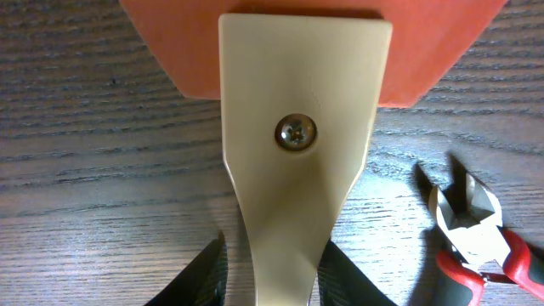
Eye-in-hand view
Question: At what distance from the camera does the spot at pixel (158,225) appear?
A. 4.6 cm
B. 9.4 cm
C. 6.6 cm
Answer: B

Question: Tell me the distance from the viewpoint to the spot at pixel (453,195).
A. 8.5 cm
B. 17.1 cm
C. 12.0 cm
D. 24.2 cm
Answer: A

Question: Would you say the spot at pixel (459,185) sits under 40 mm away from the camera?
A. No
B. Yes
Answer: A

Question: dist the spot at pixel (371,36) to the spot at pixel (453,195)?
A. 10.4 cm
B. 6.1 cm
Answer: B

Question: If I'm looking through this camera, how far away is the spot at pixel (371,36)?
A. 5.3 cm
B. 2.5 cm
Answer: A

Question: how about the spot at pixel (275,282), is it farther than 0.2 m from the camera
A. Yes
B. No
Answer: B

